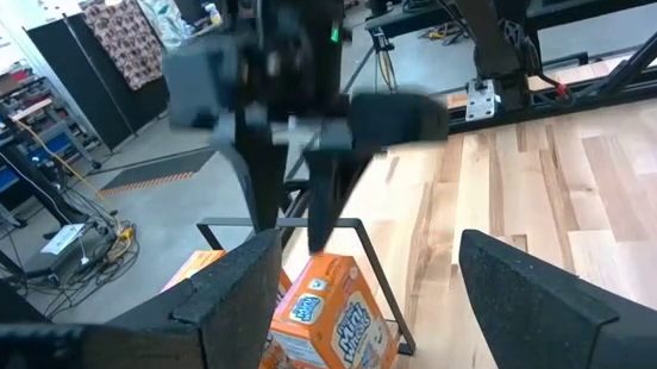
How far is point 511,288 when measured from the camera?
3.14 inches

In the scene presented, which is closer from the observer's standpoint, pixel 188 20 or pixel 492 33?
pixel 492 33

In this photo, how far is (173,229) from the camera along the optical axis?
279.8 cm

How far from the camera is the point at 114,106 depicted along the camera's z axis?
5.072m

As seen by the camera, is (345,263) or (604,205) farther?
(604,205)

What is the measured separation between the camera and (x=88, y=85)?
4.822 m

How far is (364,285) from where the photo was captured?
0.316m

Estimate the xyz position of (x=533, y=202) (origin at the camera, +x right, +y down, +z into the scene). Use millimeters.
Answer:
(271, 24, 501)

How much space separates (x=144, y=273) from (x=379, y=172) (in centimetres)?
222.3

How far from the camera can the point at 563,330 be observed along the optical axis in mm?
64

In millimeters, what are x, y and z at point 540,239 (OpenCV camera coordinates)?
(252, 66, 449)

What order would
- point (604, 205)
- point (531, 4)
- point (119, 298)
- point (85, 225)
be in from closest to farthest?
point (604, 205) < point (531, 4) < point (119, 298) < point (85, 225)

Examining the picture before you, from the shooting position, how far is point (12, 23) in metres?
4.410

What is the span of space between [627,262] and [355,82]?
11.841ft

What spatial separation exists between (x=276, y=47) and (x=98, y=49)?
5.779 meters

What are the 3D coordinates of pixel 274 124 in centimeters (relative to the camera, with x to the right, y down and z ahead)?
(-3.4, -3.8, 24.2)

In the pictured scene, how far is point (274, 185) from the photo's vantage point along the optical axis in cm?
27.5

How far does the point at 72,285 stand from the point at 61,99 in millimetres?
3107

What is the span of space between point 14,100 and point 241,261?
5700 mm

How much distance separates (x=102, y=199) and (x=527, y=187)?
418.9 centimetres

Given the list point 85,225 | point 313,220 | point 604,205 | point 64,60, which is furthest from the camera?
point 64,60

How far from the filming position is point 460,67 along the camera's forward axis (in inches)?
127.74

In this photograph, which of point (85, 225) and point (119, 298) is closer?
point (119, 298)
